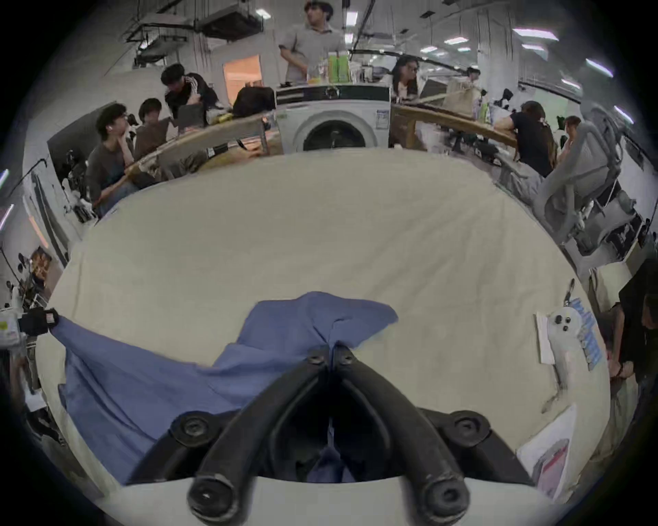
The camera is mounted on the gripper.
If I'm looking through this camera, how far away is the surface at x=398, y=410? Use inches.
2.2
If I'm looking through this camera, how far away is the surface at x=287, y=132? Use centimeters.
86.5
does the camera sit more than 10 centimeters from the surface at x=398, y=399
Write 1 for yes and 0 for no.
0
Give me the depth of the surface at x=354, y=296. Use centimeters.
23.4
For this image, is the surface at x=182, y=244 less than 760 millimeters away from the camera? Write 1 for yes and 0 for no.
1
